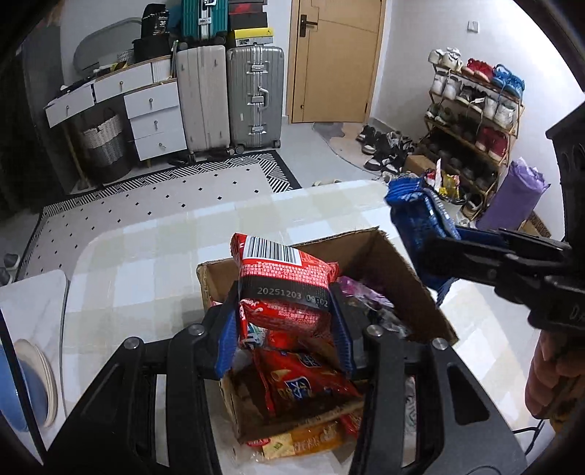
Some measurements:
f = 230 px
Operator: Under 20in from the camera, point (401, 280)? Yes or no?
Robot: yes
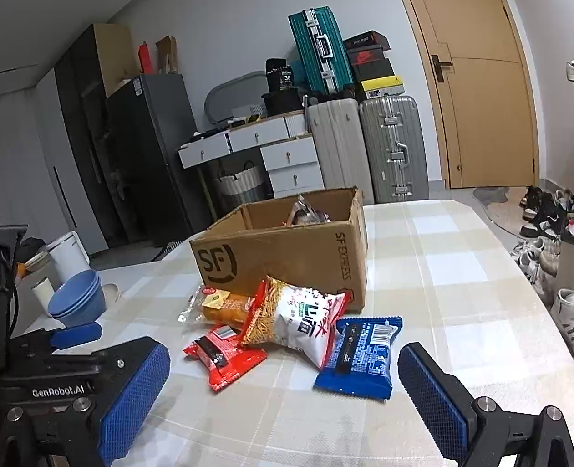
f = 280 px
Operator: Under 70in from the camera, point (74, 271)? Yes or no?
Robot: yes
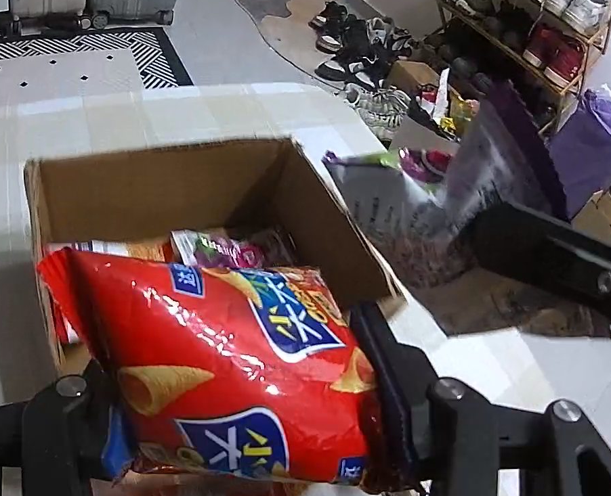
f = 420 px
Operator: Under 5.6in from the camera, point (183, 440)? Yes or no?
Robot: yes
